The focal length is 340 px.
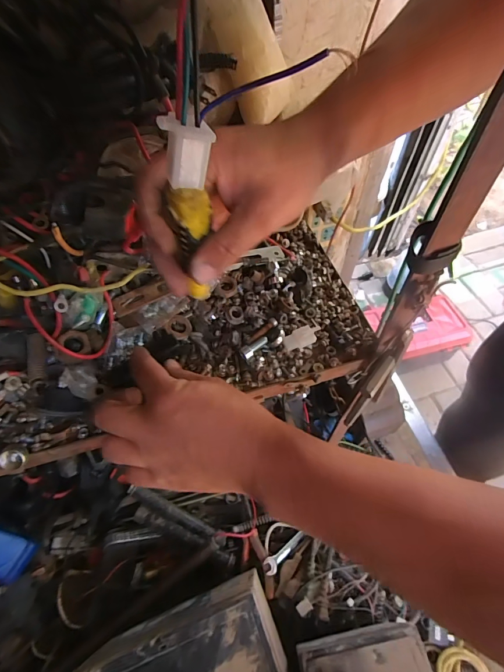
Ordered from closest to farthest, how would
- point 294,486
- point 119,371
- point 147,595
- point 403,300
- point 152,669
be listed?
1. point 294,486
2. point 403,300
3. point 119,371
4. point 152,669
5. point 147,595

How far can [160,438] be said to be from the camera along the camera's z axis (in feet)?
0.754

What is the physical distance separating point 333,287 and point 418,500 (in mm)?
237

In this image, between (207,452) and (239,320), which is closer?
(207,452)

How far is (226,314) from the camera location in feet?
1.096

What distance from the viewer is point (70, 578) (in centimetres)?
53.0

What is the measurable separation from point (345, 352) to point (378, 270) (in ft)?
3.754

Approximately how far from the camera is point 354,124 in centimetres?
21.5

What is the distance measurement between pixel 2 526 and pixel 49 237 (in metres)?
0.470

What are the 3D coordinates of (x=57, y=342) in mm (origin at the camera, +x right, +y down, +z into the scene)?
(-162, 6, 285)

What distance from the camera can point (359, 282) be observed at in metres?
1.331

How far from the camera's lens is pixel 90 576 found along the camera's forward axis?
0.530 m

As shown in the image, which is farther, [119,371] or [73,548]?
[73,548]

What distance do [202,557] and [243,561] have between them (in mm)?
83

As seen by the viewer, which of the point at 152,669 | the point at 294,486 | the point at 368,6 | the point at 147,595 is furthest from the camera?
the point at 147,595

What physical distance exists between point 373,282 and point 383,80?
1.166 metres

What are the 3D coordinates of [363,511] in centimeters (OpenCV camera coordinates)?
(5.6, 8.9, 17.4)

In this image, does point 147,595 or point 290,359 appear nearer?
point 290,359

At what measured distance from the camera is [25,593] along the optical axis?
52.0 cm

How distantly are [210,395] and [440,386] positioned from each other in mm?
1096

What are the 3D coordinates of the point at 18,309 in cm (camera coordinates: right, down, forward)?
(-19.6, -2.2, 28.9)

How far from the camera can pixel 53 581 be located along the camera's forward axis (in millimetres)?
543

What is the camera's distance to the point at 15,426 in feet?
0.959
